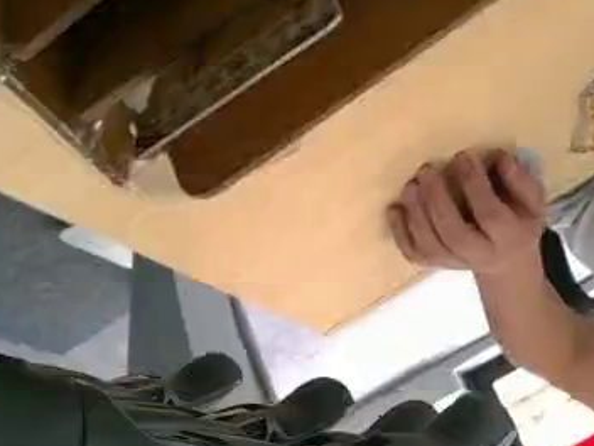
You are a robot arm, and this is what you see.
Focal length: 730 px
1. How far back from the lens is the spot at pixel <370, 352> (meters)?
3.022 meters
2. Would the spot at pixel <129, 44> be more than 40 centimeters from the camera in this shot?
No
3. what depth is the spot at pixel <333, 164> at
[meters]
0.477 meters
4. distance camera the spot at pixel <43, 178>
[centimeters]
39.2 centimeters
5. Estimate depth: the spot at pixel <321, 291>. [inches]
24.5 inches
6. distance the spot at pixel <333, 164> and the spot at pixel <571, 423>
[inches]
140.5 inches
